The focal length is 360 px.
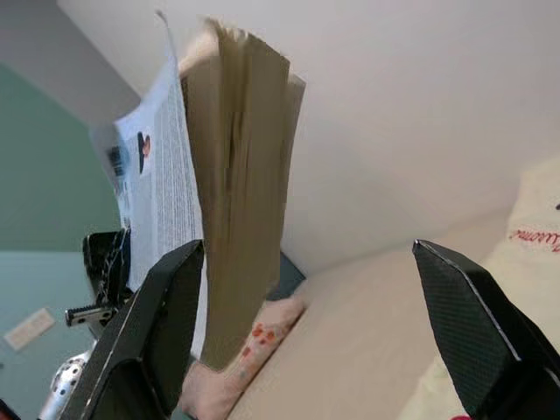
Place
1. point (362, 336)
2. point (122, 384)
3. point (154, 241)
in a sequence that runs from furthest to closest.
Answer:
point (362, 336)
point (154, 241)
point (122, 384)

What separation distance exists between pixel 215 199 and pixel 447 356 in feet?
0.316

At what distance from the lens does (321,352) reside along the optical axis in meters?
0.819

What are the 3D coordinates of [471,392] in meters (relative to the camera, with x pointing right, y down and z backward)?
(0.043, 0.042, -0.080)

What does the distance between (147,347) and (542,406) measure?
75mm

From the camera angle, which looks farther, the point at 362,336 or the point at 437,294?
the point at 362,336

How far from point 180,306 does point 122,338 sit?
0.061 feet

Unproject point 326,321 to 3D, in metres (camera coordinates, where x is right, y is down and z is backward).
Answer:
(0.115, 0.294, -0.893)

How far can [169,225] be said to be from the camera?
0.175m

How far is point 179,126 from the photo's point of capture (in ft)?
0.506

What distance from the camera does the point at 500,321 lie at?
0.233 feet

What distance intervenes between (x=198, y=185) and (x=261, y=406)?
816mm

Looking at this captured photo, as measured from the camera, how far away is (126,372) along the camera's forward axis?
0.063m

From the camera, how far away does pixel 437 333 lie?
0.327 ft

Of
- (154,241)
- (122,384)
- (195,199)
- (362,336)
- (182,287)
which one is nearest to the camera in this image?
(122,384)

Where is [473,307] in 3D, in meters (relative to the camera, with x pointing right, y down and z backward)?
(0.042, 0.023, -0.078)

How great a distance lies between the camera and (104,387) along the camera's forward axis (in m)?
0.059

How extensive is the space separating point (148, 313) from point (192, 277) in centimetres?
2.4

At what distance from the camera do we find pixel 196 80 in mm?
150

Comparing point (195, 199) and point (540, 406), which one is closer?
point (540, 406)

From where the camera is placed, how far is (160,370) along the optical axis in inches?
2.82
